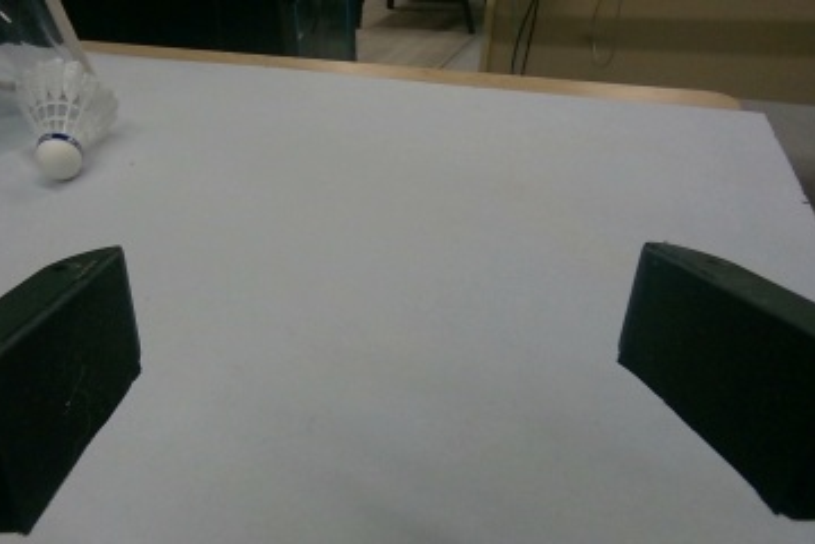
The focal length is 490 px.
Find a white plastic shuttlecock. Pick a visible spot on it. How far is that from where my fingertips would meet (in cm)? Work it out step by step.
Where the fingertips would meet: pixel (382, 300), depth ≈ 11.2 cm
White plastic shuttlecock: pixel (69, 105), depth ≈ 32.6 cm
Forward = object depth − fingertip depth = 32.6 − 11.2 = 21.4 cm
Right of the fingertips ≈ -19.1 cm
Down from the fingertips ≈ -11.7 cm
Distance = √(forward² + right² + down²) = √(21.4² + (-19.1)² + (-11.7)²) = 31.0 cm
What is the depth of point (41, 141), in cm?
30.6
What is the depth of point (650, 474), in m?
0.146
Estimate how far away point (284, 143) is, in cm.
34.2
